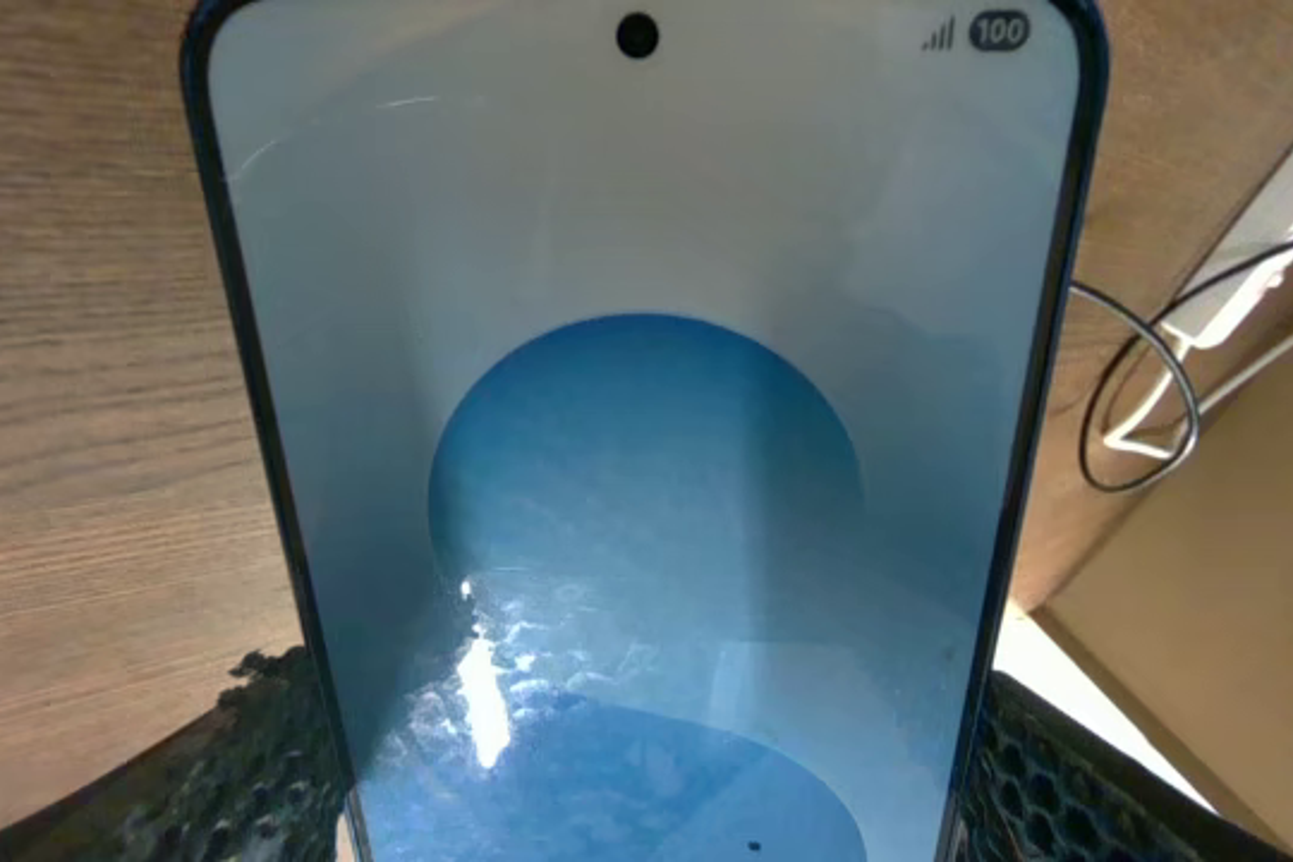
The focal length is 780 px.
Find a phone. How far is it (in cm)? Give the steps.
Location: (645, 243)
Edges: (259, 431), (1035, 431)
Apparent span = 1035 − 259 = 776 px
True span ≈ 8.1 cm
Distance = focal length × true span / apparent span = 780 × 8.1 / 776 = 8.1 cm
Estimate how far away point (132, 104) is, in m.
0.116
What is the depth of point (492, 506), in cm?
8.4
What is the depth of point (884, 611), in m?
0.089
